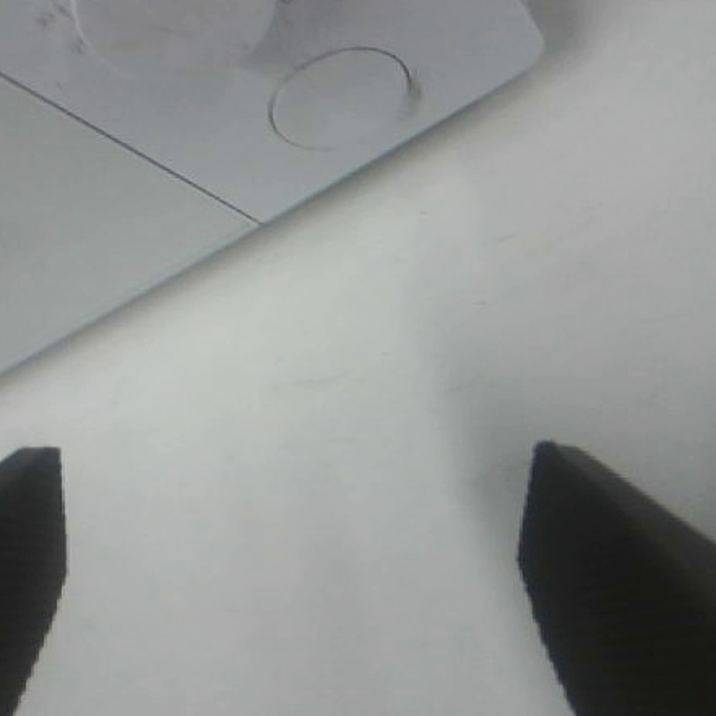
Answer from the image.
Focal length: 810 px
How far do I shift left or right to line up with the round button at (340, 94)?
Right 0.014 meters
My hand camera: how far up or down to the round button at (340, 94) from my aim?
Up 0.047 meters
